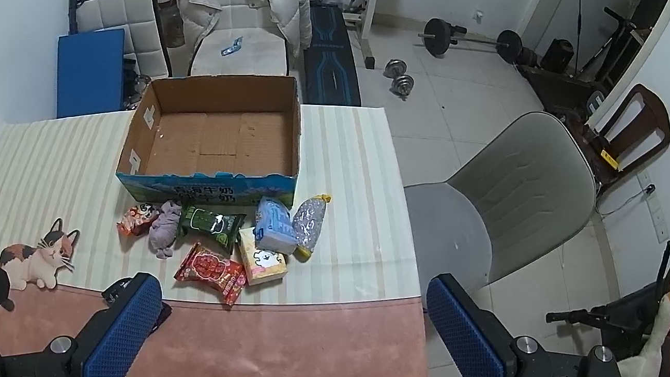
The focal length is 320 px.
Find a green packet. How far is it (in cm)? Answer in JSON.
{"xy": [223, 226], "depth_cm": 55.6}
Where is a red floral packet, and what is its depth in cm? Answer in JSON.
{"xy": [202, 266], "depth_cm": 52.5}
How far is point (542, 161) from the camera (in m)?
0.693
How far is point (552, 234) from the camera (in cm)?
64.9
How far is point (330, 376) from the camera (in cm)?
45.8
